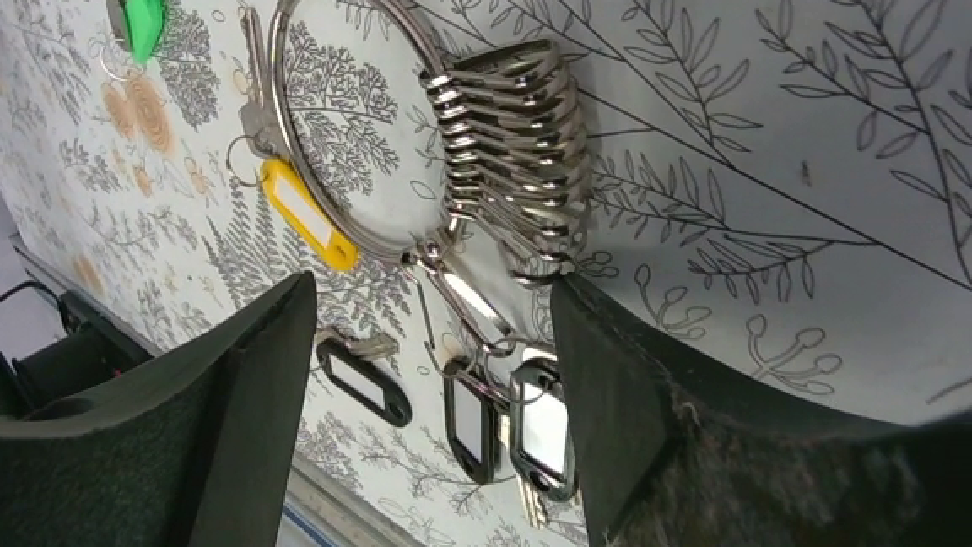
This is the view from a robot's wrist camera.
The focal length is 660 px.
If the photo is cropped starting at the lower edge, would the yellow tag at (284, 188) be removed before the black key tag at (351, 373)? Return JSON.
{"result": "no"}

Suppose the wrist-camera picture is spun 180 degrees. Of the black key tag at (351, 373) or the yellow tag at (284, 188), which ends up closer to the image's top? Return JSON.
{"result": "the black key tag"}

Which side of the yellow tag at (284, 188) do I put my fingers on to slide it farther from the gripper, left or right, in the camera view? Return JSON.
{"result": "right"}

